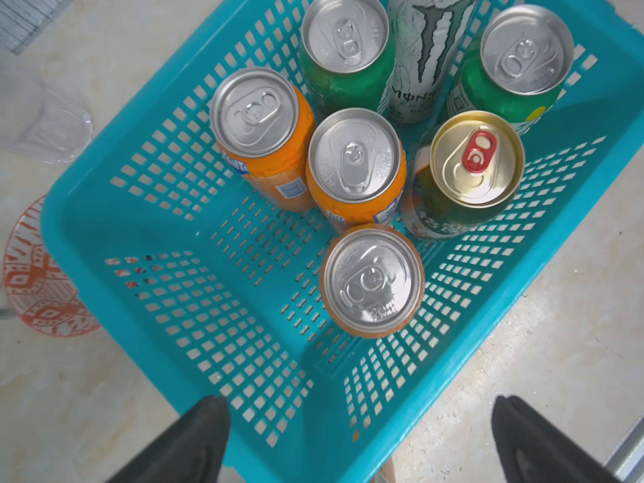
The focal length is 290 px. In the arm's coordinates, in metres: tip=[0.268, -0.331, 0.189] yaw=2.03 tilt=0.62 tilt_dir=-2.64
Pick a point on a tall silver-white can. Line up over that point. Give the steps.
Tall silver-white can: pixel (428, 45)
Where the gripper would land: (356, 326)
Error right in the image ≈ 0.049 m
Error up in the image ≈ 0.179 m
Image right, in the arm's axes = (cos(yaw), sin(yaw)) = (cos(2.03), sin(2.03)) = (-0.443, 0.896)
Image up, in the arm's axes = (-sin(yaw), cos(yaw)) = (-0.896, -0.443)
Move = error right * image right + error up * image up = 0.049 * (-0.443, 0.896) + 0.179 * (-0.896, -0.443) = (-0.182, -0.035) m
Goal = tip + move = (0.268, -0.331) + (-0.182, -0.035) = (0.086, -0.366) m
Distance to move = sqrt((-0.182)^2 + (-0.035)^2) = 0.185 m
Already lined up (within 0.02 m)? 0.185 >= 0.02, so no
